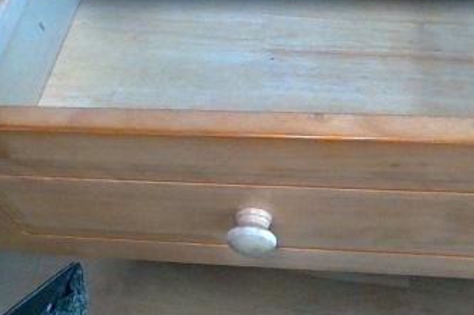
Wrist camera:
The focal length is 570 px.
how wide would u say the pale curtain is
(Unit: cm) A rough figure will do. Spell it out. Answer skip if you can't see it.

skip

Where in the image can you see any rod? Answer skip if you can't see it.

skip

Where in the image can you see any drawer? Answer skip if you can't see it.

(277, 129)

Give the pixel coordinates of the small round knob. Answer skip if you can't see it.

(251, 231)

